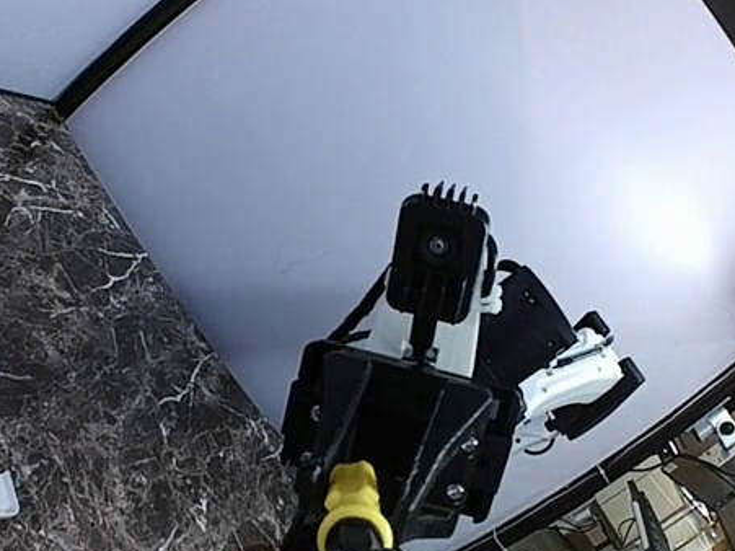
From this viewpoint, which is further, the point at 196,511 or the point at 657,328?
the point at 657,328

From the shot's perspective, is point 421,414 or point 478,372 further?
point 478,372

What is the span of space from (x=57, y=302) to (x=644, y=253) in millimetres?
783

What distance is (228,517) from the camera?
558 mm

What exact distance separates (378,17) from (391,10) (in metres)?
0.022

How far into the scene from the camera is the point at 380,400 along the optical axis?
0.217 meters

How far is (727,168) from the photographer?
0.739 meters

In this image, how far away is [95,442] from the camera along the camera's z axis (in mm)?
455

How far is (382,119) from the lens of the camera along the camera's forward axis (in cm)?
79.6

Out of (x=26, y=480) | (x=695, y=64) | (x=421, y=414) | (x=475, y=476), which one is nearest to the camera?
(x=421, y=414)

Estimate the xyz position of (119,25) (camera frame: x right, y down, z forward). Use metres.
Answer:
(-0.387, -0.395, 0.761)

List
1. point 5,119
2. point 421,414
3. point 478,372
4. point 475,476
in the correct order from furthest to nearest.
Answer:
point 5,119 > point 478,372 > point 475,476 > point 421,414

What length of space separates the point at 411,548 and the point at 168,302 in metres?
0.565

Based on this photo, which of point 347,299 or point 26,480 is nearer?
point 26,480

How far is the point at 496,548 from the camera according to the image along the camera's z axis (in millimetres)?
837

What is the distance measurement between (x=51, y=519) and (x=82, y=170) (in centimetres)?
53.8

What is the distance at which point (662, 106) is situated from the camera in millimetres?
744

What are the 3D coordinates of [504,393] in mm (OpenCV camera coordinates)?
(62, 53, 243)

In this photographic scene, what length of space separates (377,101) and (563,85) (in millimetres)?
278

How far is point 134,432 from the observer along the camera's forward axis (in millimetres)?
514

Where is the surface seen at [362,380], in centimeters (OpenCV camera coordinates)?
(-0.2, 4.1, 21.5)

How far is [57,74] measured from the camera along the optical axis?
756mm

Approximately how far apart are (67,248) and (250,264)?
30.0 centimetres
